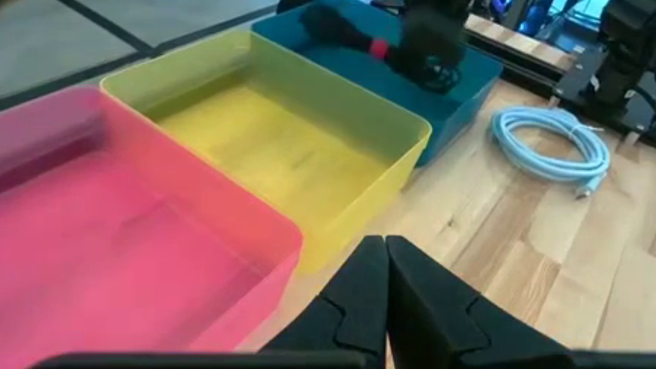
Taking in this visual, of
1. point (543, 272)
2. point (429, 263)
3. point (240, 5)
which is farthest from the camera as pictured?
point (240, 5)

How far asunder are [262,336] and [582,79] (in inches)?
22.92

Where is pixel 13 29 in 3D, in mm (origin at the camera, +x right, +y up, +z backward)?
(-1515, 748, -2296)

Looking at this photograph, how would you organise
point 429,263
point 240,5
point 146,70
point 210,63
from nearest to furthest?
point 429,263, point 146,70, point 210,63, point 240,5

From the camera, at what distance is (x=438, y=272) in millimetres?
85

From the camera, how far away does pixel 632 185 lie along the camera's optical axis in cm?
52.9

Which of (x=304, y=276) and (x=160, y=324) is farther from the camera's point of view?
(x=304, y=276)

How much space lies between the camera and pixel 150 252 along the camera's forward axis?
374 millimetres

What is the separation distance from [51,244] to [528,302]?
383 millimetres

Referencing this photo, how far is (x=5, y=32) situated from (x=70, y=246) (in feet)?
8.011

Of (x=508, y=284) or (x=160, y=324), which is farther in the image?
(x=508, y=284)

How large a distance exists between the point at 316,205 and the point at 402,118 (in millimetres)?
119

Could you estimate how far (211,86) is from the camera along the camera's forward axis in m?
0.531

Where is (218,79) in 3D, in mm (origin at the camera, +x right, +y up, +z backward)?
(-123, 119, -535)

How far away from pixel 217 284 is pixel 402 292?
0.987 ft

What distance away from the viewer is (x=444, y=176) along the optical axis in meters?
0.494

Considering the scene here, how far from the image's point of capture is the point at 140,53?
2289 mm

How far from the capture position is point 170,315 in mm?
337

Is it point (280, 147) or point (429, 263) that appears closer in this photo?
point (429, 263)

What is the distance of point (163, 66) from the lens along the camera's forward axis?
0.469m

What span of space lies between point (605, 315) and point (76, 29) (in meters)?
2.635

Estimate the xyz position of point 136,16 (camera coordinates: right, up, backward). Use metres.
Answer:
(-1.026, 0.900, -2.536)

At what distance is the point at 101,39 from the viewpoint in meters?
2.334
